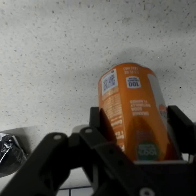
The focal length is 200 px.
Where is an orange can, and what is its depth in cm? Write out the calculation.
Position in the image: (136, 109)
Edge pixels: (105, 119), (166, 108)
Apparent size = sqrt((166 - 105)^2 + (119 - 108)^2) = 62 px
Actual size ≈ 4.6 cm
Distance = focal length * actual size / apparent size = 200 * 4.6 / 62 = 14.8 cm
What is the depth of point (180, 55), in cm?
24.9
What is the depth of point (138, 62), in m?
0.254
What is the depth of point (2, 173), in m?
0.322
